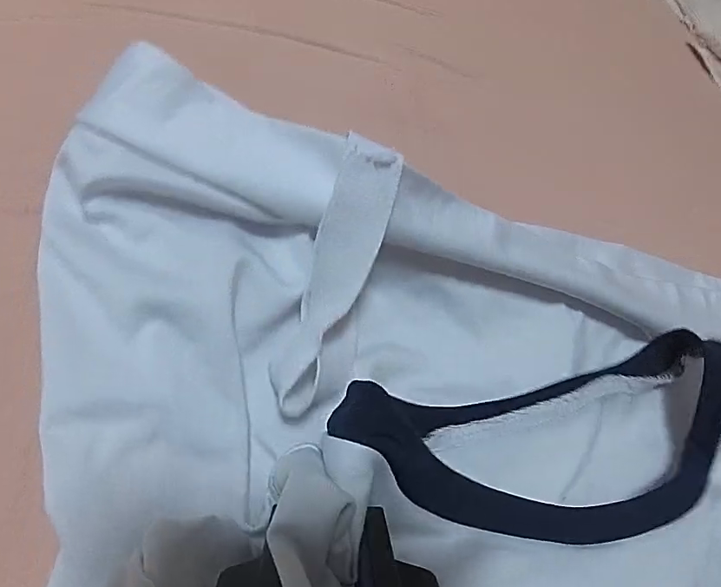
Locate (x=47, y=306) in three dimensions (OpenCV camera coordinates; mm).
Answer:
(-94, 1, 141)

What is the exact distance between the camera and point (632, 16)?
0.46 metres

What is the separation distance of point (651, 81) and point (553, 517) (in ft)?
1.32

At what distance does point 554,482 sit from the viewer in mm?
166

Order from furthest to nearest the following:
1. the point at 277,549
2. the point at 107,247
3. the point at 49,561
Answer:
the point at 107,247, the point at 49,561, the point at 277,549

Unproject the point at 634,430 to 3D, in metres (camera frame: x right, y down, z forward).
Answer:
(0.111, 0.051, 0.190)

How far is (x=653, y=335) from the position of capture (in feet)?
0.70

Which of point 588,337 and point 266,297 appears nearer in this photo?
point 266,297

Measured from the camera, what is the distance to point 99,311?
13.9cm

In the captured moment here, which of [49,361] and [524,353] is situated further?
[524,353]

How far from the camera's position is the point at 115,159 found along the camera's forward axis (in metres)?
0.15

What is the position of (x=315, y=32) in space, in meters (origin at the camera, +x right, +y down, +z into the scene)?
(-0.020, -0.132, 0.246)

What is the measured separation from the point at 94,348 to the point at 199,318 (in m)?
0.03

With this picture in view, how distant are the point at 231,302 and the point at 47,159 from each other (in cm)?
9.7

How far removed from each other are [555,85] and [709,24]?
478mm

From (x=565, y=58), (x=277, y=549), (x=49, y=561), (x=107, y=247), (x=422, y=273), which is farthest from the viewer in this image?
(x=565, y=58)

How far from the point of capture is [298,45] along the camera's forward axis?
237 mm

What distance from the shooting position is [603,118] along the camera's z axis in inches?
12.50

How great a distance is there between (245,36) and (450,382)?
181mm

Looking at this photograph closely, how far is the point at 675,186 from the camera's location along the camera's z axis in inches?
12.76

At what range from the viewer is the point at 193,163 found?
0.484 feet

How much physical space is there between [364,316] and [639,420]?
0.407 feet

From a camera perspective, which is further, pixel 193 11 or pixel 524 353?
pixel 193 11
